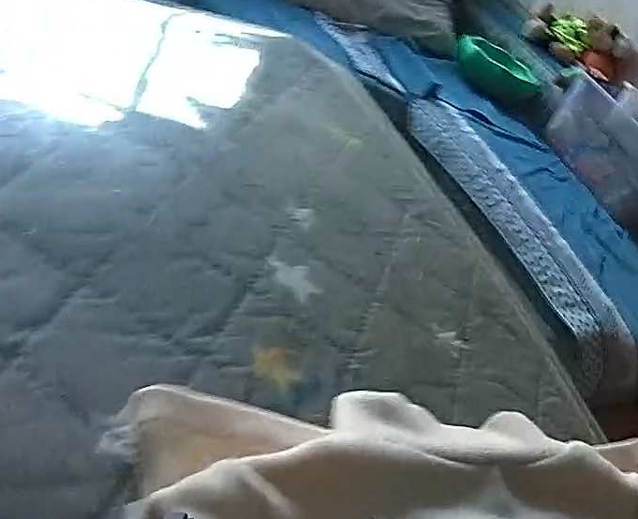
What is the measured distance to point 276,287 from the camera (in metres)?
0.321

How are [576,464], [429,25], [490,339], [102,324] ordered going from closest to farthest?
1. [102,324]
2. [576,464]
3. [490,339]
4. [429,25]

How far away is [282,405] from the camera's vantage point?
0.879ft

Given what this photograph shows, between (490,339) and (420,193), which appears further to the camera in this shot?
(420,193)

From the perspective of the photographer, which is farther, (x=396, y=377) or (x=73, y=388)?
(x=396, y=377)

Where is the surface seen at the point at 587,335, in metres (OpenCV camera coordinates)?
(0.544, 0.141, 1.327)

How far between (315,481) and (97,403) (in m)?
0.078

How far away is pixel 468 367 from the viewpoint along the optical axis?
35.8 cm

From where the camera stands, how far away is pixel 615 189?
180.8 cm

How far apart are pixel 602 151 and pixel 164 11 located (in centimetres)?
162.2

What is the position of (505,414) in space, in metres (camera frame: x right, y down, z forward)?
(0.087, 0.070, 0.308)

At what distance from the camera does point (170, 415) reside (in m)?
0.213

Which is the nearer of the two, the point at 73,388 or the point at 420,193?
the point at 73,388

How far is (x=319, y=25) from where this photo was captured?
1.769 meters

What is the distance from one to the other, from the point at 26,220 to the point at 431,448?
18.5 cm

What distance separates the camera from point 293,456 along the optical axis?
21.6 centimetres

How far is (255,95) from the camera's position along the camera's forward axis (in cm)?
45.9

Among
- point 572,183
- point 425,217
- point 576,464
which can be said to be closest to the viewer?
point 576,464

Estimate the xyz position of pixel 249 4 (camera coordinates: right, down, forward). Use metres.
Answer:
(-0.164, -0.641, 1.650)

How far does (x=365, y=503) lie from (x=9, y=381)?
0.127m

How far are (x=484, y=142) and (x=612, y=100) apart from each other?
47.0cm

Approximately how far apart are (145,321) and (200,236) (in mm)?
66

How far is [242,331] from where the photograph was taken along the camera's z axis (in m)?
0.288
